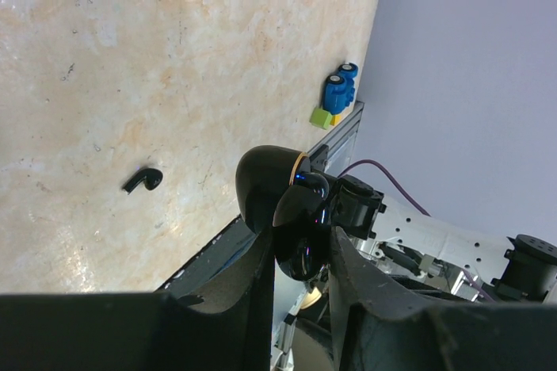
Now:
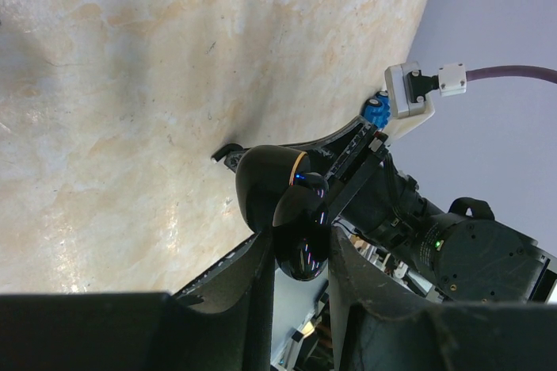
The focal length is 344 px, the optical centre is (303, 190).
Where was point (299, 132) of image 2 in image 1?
[240, 132]
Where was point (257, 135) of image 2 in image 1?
[179, 150]
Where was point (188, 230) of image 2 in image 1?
[108, 268]
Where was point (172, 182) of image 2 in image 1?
[64, 229]
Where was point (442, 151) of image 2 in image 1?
[421, 119]
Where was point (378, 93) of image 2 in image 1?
[340, 66]
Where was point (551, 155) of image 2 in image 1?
[536, 115]
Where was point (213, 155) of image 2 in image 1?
[118, 187]
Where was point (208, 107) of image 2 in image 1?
[91, 139]
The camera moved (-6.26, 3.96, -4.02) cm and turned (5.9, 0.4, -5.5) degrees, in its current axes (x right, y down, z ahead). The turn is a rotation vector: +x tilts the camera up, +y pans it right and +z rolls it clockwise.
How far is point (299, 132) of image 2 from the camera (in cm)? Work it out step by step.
Same point in image 1: (240, 132)
Lens distortion: small
Without the rotation = (240, 132) rotated by (-5.9, -0.4, 5.5) degrees = (242, 162)
Shift in x = 242 - 299 = -57 px
Pixels from centre = 242 - 303 = -61 px
Depth = (focal length × move right - pixels from centre × move ahead) / shift = (344 × (-6.26) - (-61) × (-4.02)) / (-57) = (-2153.44 - 245.22) / (-57) = -2398.66 / (-57) = 42.1 cm
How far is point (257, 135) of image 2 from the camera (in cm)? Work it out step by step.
Same point in image 1: (179, 150)
Lens distortion: small
Without the rotation = (179, 150) rotated by (-5.9, -0.4, 5.5) degrees = (180, 174)
Shift in x = 180 - 257 = -77 px
Pixels from centre = 180 - 303 = -123 px
Depth = (focal length × move right - pixels from centre × move ahead) / shift = (344 × (-6.26) - (-123) × (-4.02)) / (-77) = (-2153.44 - 494.46) / (-77) = -2647.9 / (-77) = 34.4 cm
